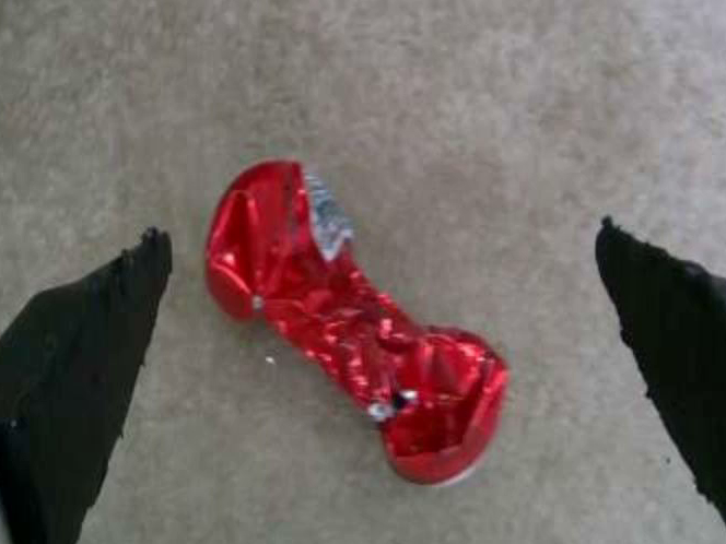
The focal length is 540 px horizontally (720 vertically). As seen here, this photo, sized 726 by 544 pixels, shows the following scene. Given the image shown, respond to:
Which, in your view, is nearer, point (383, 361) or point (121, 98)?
point (383, 361)

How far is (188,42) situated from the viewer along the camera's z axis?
26.0 centimetres

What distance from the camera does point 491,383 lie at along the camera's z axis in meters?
0.19

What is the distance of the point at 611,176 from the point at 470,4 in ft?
0.32

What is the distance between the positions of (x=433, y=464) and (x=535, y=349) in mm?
76

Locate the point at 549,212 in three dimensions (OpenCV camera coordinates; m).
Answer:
(0.089, -0.022, 0.256)

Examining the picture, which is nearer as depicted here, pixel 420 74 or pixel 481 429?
pixel 481 429

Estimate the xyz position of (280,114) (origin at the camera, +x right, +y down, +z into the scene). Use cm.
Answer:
(-4.0, -5.8, 25.6)

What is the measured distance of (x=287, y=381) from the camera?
0.755ft

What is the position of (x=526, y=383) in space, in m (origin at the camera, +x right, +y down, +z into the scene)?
(0.072, 0.037, 0.238)

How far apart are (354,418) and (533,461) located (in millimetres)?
77

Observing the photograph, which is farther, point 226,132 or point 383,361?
point 226,132

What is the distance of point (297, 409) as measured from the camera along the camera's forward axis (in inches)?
8.97

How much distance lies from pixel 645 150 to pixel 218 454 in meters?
0.23

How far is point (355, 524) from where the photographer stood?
0.22m

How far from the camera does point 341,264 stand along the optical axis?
0.21 metres

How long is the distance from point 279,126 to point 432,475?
13.9cm

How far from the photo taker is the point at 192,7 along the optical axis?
10.40 inches

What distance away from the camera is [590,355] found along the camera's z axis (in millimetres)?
242

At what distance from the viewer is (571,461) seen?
23.1cm

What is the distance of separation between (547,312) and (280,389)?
123mm
